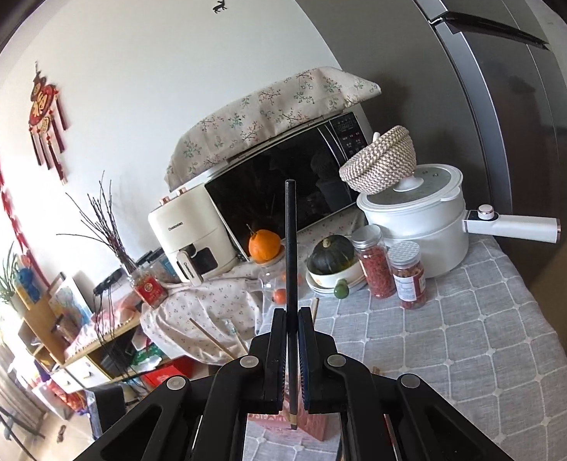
**Question:** Given 41 cm, is the surface at [123, 131] nearer the camera than that?
**Answer:** No

**Question:** Given 60 cm, is the surface at [144, 109] nearer the camera than that?
**Answer:** No

**Question:** Given 130 cm, is the surface at [320, 287] nearer the camera than that?
**Answer:** Yes

**Question:** Given 24 cm, is the surface at [411, 323] nearer the camera than that?
**Answer:** No

